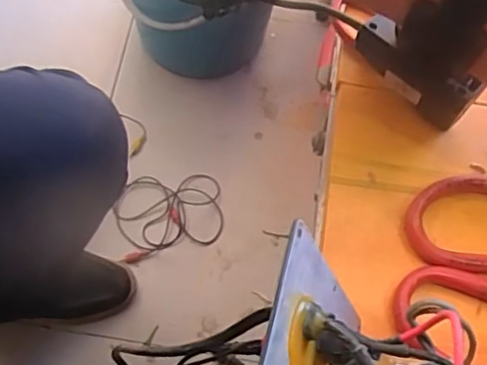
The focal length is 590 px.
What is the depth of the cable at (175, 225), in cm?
90.6
